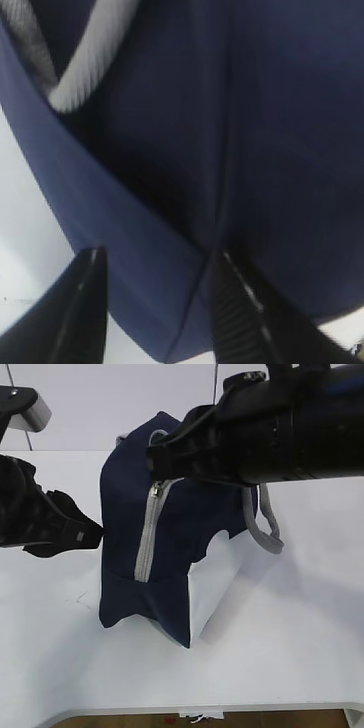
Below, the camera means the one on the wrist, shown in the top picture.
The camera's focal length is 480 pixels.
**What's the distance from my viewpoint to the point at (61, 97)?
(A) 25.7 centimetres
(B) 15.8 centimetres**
(B) 15.8 centimetres

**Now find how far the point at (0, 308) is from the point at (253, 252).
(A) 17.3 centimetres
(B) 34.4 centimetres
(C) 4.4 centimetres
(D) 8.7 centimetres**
(A) 17.3 centimetres

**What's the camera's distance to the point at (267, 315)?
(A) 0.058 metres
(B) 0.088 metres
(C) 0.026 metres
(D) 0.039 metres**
(B) 0.088 metres

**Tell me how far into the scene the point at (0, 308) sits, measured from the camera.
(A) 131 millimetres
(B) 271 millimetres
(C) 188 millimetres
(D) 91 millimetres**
(B) 271 millimetres

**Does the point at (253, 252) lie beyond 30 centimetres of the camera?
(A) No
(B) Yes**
(A) No

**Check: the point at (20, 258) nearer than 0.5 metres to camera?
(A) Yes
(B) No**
(A) Yes

